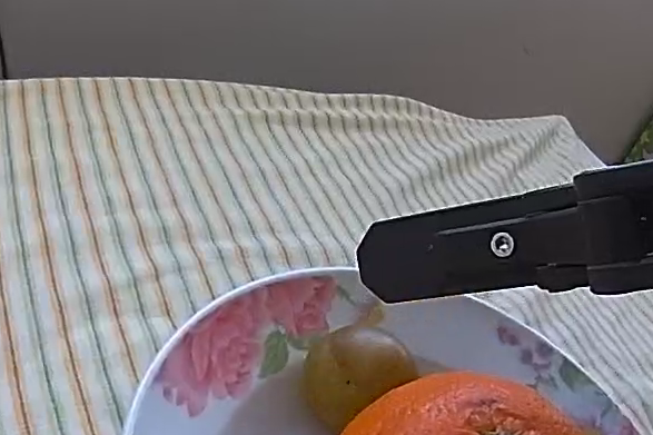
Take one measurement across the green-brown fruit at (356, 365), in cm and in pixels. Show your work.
Physical size ≈ 3.1 cm
Opposite edges: (306, 400), (395, 339)
Size in the image = √((395 - 306)² + (400 - 339)²) = 108 px
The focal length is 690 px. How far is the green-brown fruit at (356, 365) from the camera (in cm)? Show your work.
Distance from the camera = focal length × physical size / size in the image = 690 × 3.1 / 108 = 19.8 cm
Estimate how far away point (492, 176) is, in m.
0.381
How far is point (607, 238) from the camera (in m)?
0.095
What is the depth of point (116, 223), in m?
0.257
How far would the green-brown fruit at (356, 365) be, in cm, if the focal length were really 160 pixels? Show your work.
Distance from the camera = focal length × physical size / size in the image = 160 × 3.1 / 108 = 4.6 cm
